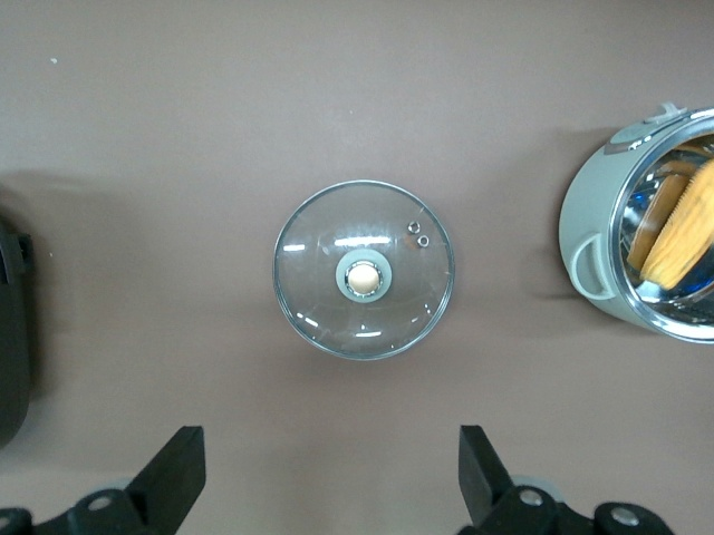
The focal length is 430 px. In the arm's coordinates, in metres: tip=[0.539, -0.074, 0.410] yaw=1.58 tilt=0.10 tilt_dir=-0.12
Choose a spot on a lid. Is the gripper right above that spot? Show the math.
Lid: at (363, 268)
Spot straight below the gripper: (355, 266)
Gap right in the image ≈ 0.009 m
Gap up in the image ≈ -0.002 m
Image right, in the arm's axes = (cos(yaw), sin(yaw)) = (cos(1.58), sin(1.58)) = (-0.009, 1.000)
Image up, in the arm's axes = (-sin(yaw), cos(yaw)) = (-1.000, -0.009)
Move = gap right * image right + gap up * image up = 0.009 * (-0.009, 1.000) + (-0.002) * (-1.000, -0.009) = (0.002, 0.009) m
Goal = tip + move = (0.539, -0.074) + (0.002, 0.009) = (0.541, -0.065) m
Length of the move = sqrt(0.002^2 + 0.009^2) = 0.009 m
Lined up (within 0.02 m)? 0.009 < 0.02, so yes
